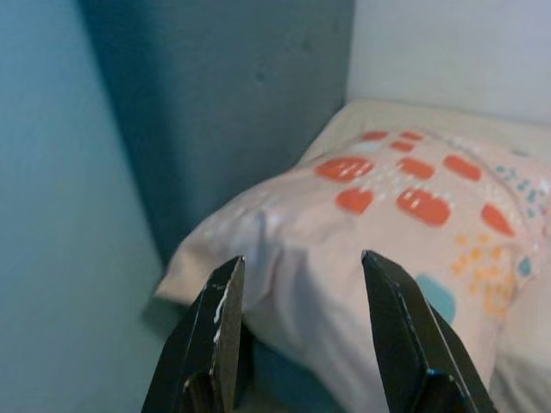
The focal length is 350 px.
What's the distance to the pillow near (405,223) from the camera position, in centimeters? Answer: approximately 39.6 cm
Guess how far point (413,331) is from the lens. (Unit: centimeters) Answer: approximately 7.5 cm
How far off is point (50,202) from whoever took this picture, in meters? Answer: approximately 0.351 m
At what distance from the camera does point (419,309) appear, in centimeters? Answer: approximately 8.0 cm
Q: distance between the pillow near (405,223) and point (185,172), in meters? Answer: approximately 0.262 m
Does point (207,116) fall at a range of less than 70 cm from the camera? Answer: yes
